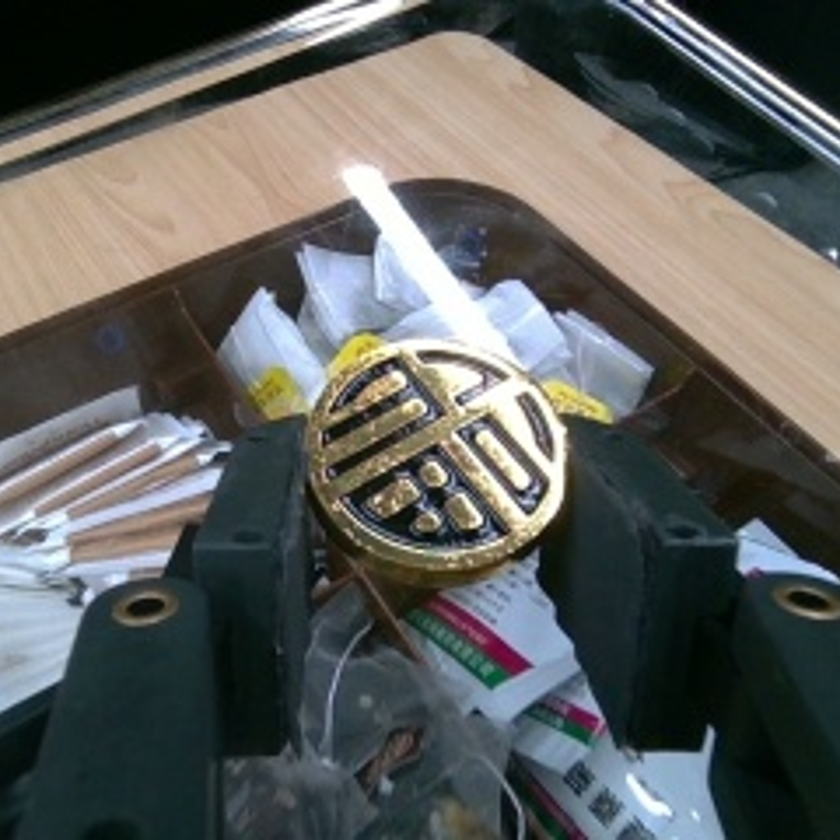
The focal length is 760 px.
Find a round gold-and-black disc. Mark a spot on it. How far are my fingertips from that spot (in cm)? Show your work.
Where the fingertips would meet: pixel (422, 464), depth ≈ 11.2 cm
Round gold-and-black disc: pixel (432, 425), depth ≈ 9.5 cm
Forward = object depth - fingertip depth = 9.5 - 11.2 = -1.7 cm
Right of the fingertips ≈ 0.0 cm
Down from the fingertips ≈ -0.6 cm
Distance = √(forward² + right² + down²) = √((-1.7)² + 0.0² + (-0.6)²) = 1.8 cm
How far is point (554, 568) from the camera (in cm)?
9.4
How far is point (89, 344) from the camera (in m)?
0.257
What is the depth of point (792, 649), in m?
0.061
